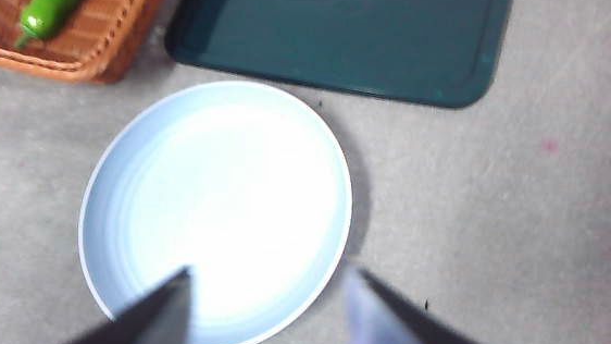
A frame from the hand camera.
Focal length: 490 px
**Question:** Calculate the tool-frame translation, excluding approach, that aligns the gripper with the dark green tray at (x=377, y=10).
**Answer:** Right: 3.3 inches, up: 2.3 inches

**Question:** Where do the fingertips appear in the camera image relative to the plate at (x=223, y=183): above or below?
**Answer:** Below

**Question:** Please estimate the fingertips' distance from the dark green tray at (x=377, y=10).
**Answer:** 12.8 inches

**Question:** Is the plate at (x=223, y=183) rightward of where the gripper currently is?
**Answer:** No

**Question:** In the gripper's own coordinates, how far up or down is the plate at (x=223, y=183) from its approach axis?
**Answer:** Down: 2.5 inches

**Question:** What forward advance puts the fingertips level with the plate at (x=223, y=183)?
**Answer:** 9.6 inches

